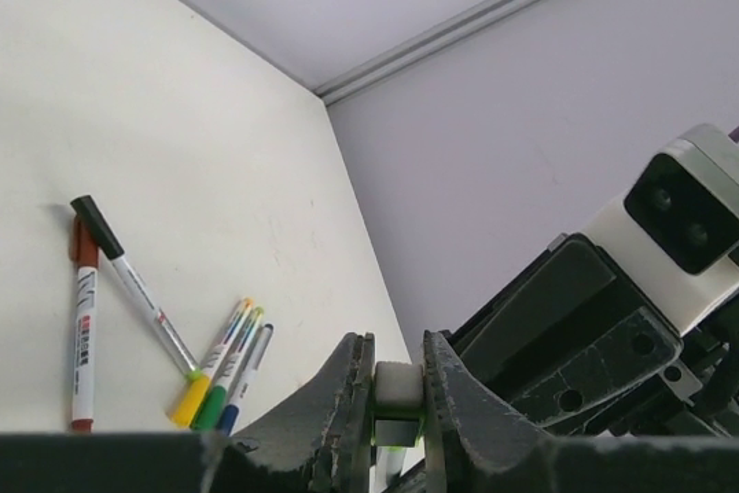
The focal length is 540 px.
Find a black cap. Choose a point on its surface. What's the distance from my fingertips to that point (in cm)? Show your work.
Where the fingertips would meet: at (399, 342), depth ≈ 14.9 cm
Black cap: at (88, 213), depth ≈ 32.3 cm
Ahead = object depth − fingertip depth = 32.3 − 14.9 = 17.4 cm
Right of the fingertips ≈ -18.8 cm
Down from the fingertips ≈ -5.7 cm
Distance = √(ahead² + right² + down²) = √(17.4² + (-18.8)² + (-5.7)²) = 26.2 cm
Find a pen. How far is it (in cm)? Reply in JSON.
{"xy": [231, 412], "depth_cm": 39.4}
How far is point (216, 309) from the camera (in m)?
0.434
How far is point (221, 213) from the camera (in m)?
0.491
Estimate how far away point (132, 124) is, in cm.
42.0
